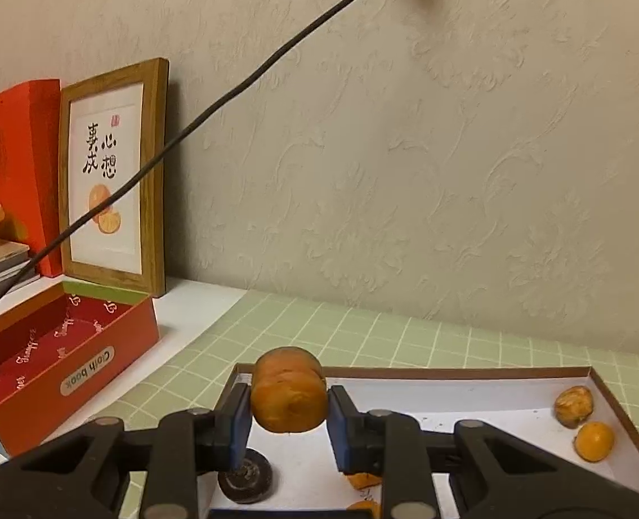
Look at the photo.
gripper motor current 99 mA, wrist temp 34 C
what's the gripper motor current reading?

99 mA

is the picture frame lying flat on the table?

No, it's upright.

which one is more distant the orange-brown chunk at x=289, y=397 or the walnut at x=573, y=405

The walnut lies farther out.

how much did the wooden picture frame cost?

Can't tell the frame's price from a photo.

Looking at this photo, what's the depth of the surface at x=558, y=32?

Roughly 0.366 m from the viewpoint.

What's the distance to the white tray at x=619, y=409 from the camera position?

0.268 m.

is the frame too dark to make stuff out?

No, it's well lit.

